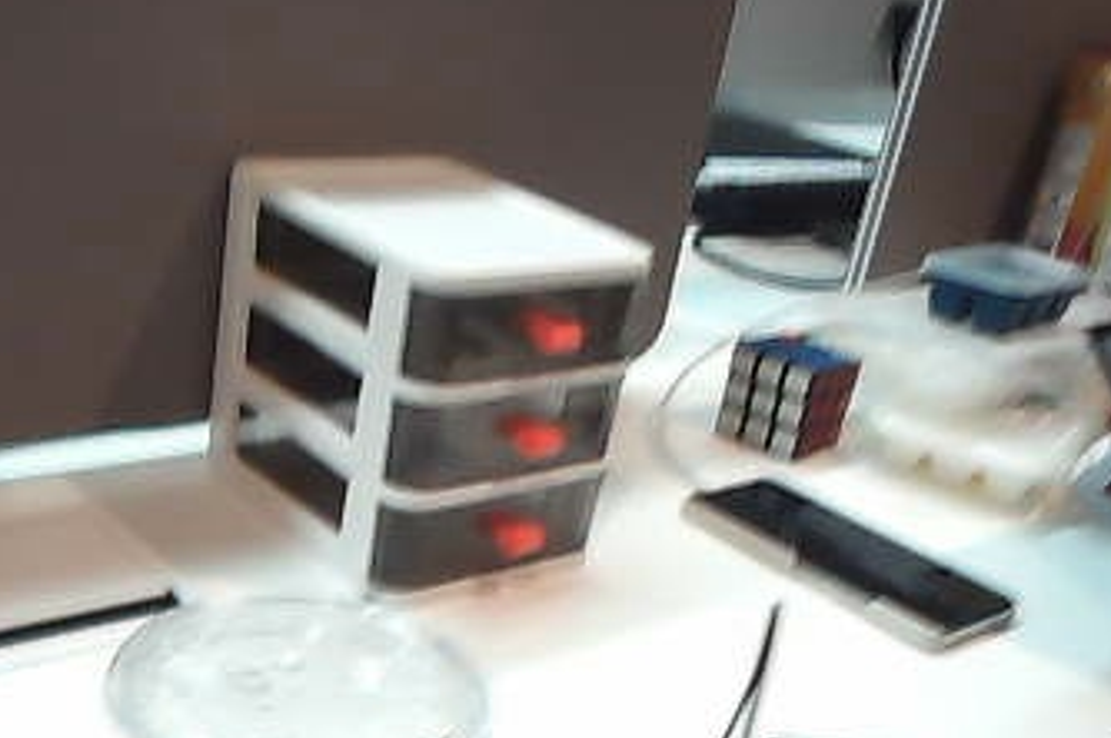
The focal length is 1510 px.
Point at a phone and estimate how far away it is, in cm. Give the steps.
Pixel: (899, 586)
Endpoints: (707, 492), (986, 632)
Apparent span = √((986 − 707)² + (632 − 492)²) = 312 px
Real span ≈ 16.5 cm
Distance from the camera = focal length × real span / apparent span = 1510 × 16.5 / 312 = 79.9 cm
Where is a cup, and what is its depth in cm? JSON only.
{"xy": [301, 729], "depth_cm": 35.4}
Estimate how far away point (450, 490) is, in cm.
65.7
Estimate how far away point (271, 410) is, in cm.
71.6
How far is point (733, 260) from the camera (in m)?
1.33
